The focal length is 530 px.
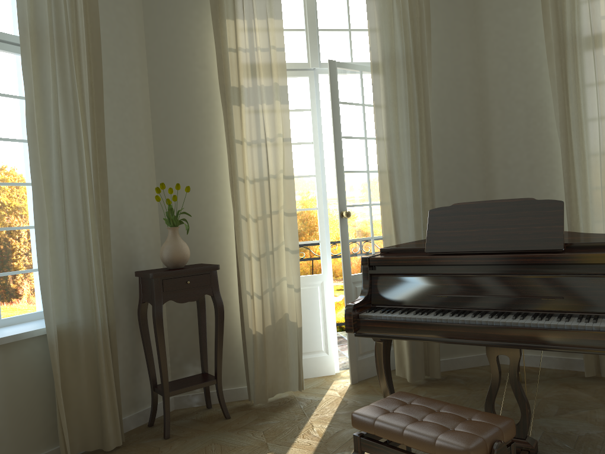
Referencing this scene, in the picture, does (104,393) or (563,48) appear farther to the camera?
(563,48)

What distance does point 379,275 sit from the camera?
3114 mm

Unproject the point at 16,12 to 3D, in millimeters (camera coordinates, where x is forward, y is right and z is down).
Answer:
(3524, -1918, -1439)

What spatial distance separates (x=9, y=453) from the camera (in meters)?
3.04

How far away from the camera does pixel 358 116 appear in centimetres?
454

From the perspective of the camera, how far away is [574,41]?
13.3 ft

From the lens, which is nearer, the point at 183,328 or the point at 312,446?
the point at 312,446

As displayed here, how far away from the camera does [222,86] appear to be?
3972 millimetres

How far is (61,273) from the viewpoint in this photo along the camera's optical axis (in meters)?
3.23

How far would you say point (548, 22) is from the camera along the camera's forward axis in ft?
13.6

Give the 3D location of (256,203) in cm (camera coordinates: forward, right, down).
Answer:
(402, -35, -18)

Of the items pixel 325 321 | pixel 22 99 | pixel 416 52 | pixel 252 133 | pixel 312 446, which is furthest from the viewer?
pixel 325 321

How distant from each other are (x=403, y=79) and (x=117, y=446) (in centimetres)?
344

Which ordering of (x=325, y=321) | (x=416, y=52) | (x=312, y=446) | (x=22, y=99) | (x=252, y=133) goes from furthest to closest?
(x=325, y=321), (x=416, y=52), (x=252, y=133), (x=22, y=99), (x=312, y=446)

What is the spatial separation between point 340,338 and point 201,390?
2235mm

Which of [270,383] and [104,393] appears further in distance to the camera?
[270,383]

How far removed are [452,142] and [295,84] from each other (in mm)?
1459

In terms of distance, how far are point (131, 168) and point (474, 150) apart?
9.41 ft

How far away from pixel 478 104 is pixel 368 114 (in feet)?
3.17

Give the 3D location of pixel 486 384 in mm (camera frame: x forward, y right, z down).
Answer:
(4148, 1452, 1239)

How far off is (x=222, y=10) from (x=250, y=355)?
104 inches

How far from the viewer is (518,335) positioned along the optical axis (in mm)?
2496

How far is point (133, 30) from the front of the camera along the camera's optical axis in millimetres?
3946
